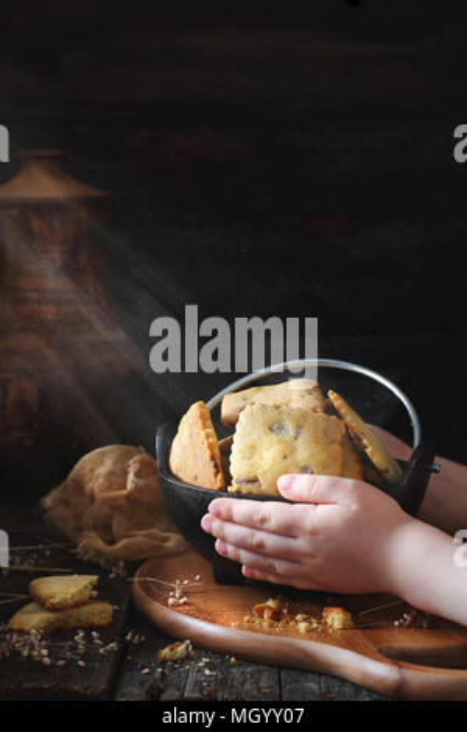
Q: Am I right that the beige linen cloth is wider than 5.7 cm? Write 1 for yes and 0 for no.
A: 1
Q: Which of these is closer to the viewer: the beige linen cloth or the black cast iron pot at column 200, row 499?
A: black cast iron pot
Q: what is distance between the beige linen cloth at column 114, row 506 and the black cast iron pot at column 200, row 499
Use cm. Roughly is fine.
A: 13
